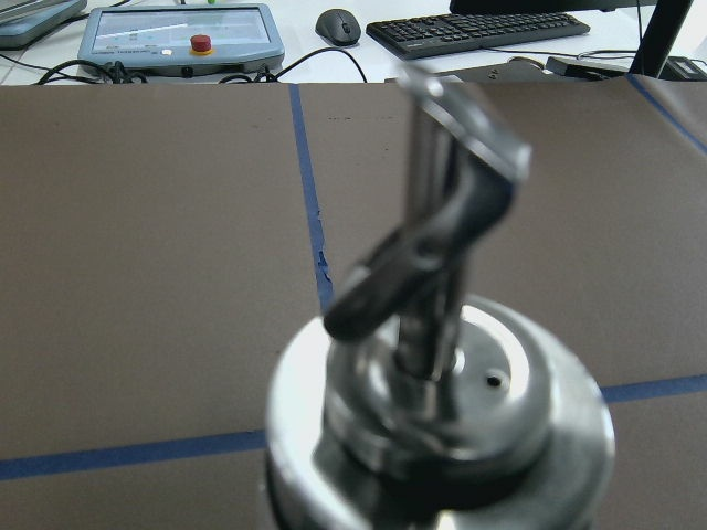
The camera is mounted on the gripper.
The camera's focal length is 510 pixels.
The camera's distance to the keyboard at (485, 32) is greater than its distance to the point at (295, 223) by 56.2 centimeters.
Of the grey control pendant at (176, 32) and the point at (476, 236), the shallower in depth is the point at (476, 236).
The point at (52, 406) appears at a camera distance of 26.0 centimeters.
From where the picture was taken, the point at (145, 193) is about 39.2 centimeters away.
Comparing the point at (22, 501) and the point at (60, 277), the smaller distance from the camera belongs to the point at (22, 501).
